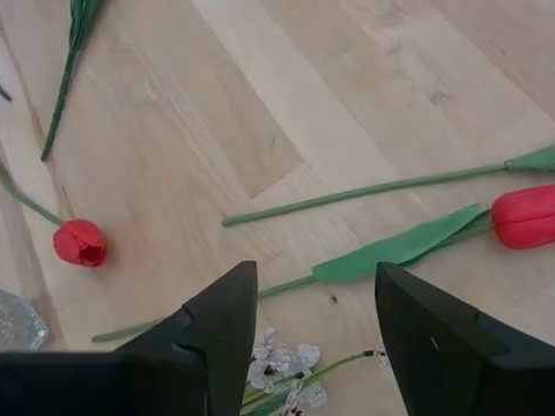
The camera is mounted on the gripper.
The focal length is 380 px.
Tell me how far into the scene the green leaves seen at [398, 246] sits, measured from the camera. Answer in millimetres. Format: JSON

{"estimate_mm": 232}

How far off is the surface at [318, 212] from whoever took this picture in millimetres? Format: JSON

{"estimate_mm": 261}

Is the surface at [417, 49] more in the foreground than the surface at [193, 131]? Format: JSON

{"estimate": true}

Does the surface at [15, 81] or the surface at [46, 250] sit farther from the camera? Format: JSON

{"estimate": "surface at [15, 81]"}

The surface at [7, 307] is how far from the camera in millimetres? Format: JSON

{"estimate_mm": 314}

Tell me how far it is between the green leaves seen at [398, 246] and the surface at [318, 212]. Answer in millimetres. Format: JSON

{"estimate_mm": 59}

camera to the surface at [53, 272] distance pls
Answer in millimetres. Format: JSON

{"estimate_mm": 317}

